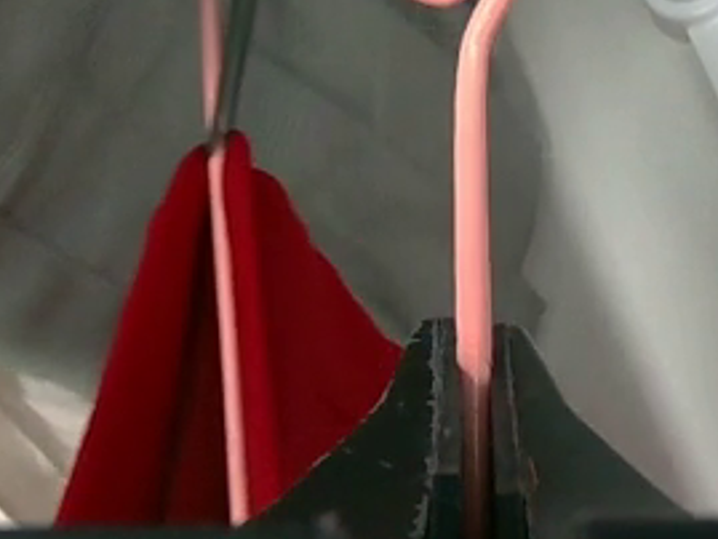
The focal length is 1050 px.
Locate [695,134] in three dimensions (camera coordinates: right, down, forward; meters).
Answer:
(0.180, -0.072, 0.542)

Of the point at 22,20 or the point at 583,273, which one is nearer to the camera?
the point at 22,20

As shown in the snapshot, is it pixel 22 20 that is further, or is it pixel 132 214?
pixel 132 214

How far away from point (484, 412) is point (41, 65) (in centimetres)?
15.8

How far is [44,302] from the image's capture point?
0.26 m

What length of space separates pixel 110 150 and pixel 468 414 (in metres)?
0.17

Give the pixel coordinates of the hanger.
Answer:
(473,188)

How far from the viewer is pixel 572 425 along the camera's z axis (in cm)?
10.2

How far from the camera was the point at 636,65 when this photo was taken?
57.0 centimetres

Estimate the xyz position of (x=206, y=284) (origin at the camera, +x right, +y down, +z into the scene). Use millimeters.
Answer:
(-30, 3, 213)

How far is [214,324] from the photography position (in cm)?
20.8

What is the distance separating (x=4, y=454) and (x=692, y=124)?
38.7 centimetres

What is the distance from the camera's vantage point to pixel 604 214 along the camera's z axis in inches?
21.90

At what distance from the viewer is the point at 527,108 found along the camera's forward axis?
59.2 centimetres

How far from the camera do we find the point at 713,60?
1.744 ft

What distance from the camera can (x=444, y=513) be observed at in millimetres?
84

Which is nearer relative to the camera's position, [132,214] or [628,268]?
[132,214]

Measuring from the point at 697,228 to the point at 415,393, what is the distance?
44.9 cm

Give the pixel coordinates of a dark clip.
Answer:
[244, 28]
